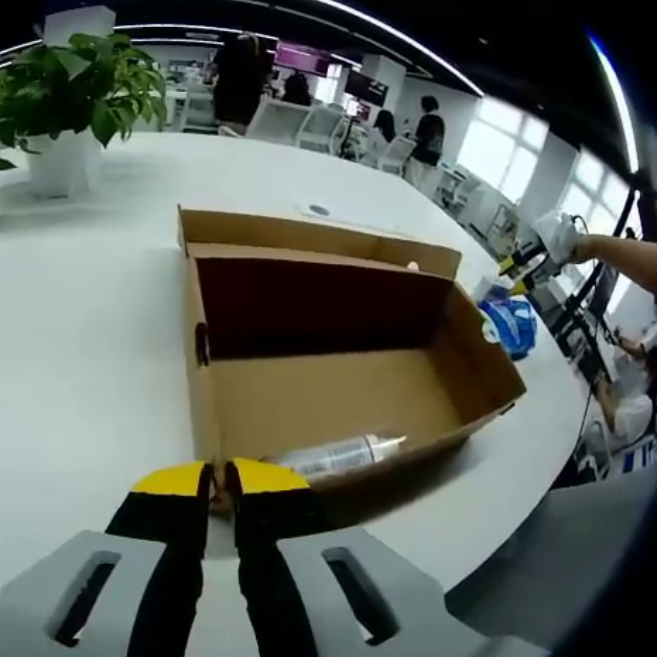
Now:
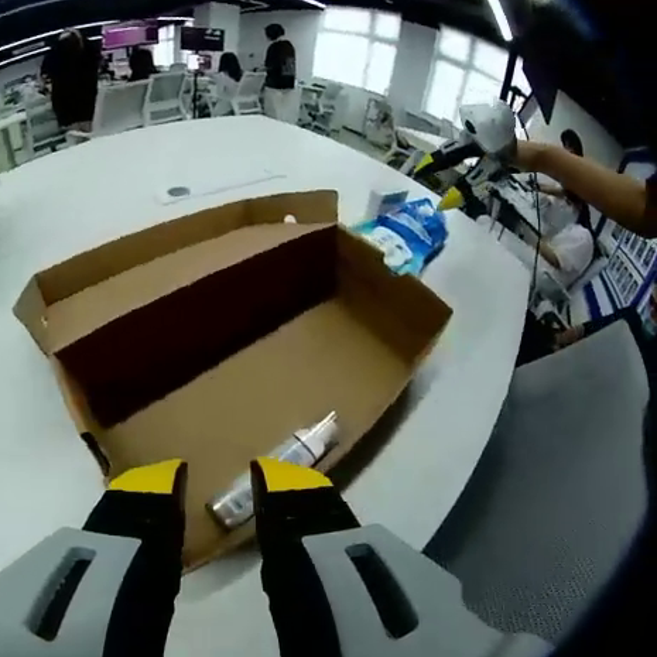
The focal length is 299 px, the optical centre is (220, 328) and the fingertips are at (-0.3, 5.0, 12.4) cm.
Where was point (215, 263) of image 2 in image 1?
[349, 261]
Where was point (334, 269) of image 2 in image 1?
[435, 325]
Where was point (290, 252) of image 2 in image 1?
[408, 285]
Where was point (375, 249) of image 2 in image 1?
[478, 313]
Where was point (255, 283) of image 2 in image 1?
[373, 296]
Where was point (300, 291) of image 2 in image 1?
[401, 329]
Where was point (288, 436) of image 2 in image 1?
[359, 435]
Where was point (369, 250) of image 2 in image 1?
[473, 313]
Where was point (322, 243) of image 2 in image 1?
[435, 294]
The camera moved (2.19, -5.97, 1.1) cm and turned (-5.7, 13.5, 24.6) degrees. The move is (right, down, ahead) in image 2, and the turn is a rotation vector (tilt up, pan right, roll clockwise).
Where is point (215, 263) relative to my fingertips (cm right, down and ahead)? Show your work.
Match in image 1: (349, 261)
Lens distortion: too large to triangulate
Depth by eye ~ 24.2 cm
Right of the camera = (x - centre x) * depth / focal length = (215 - 220) * 24.2 / 299 = -0.4 cm
Down from the camera = (y - centre y) * depth / focal length = (263 - 328) * 24.2 / 299 = -5.3 cm
From the fingertips = (right, down, depth) - fingertips = (-0.4, -5.3, 24.2) - (-0.3, 5.0, 12.4) = (-0.1, -10.3, 11.8) cm
Between the fingers? no
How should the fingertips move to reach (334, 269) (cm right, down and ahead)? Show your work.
Match in image 1: (435, 325)
Lens distortion: too large to triangulate
Depth by eye ~ 30.9 cm
Right of the camera ~ 12.5 cm
Down from the camera ~ -6.5 cm
From the fingertips = (right, down, depth) - fingertips = (12.5, -6.5, 30.9) - (-0.3, 5.0, 12.4) = (12.8, -11.5, 18.5) cm
Between the fingers? no
